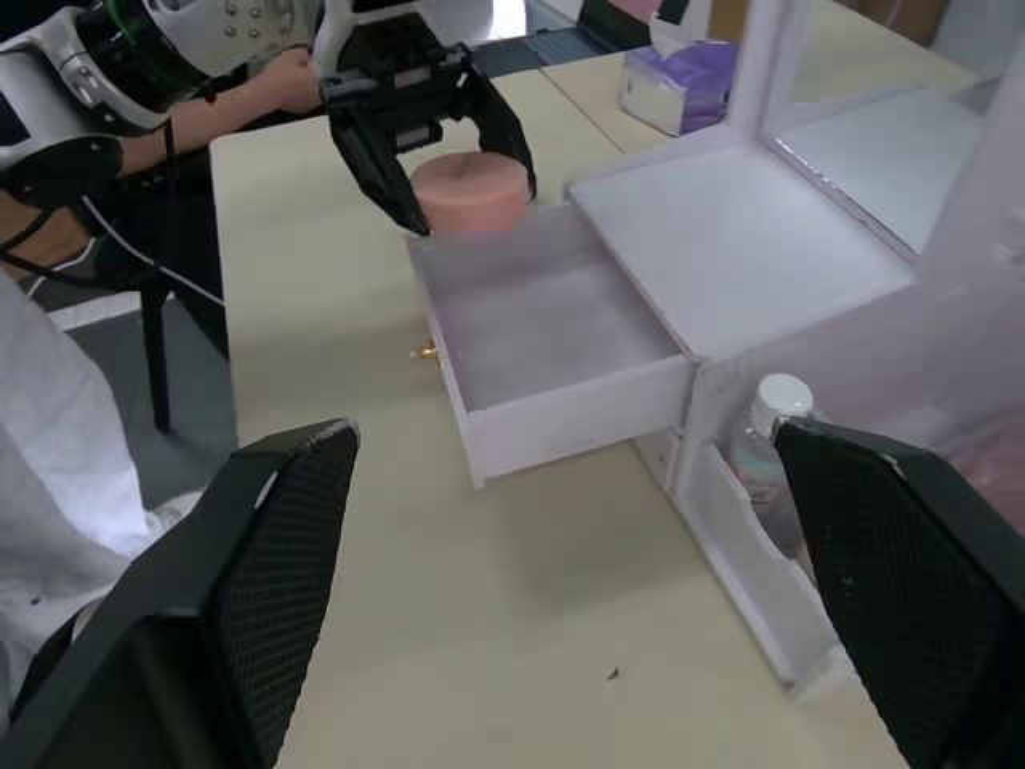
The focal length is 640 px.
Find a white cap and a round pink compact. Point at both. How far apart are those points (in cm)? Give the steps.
White cap: pixel (785, 396), depth ≈ 26.3 cm
Round pink compact: pixel (468, 191), depth ≈ 28.5 cm
Offset across the image ≈ 16.2 cm
Depth offset = 28.5 − 26.3 = 2.2 cm
Straight-line distance = √(offset across the image² + depth offset²) = √(16.2² + 2.2²) = 16.3 cm
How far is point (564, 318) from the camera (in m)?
0.360
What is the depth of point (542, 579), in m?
0.333
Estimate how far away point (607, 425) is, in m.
0.298
